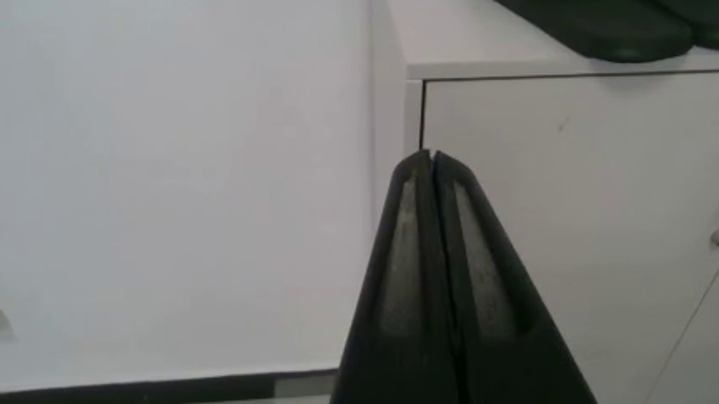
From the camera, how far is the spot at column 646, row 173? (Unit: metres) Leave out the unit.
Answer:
0.310
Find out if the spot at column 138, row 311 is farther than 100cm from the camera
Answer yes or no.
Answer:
no
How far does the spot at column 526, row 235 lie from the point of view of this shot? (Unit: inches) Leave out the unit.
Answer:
13.1
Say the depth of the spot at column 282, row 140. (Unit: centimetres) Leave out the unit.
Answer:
59.1
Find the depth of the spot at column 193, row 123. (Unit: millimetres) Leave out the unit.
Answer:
574
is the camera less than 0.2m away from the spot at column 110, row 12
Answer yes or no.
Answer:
no
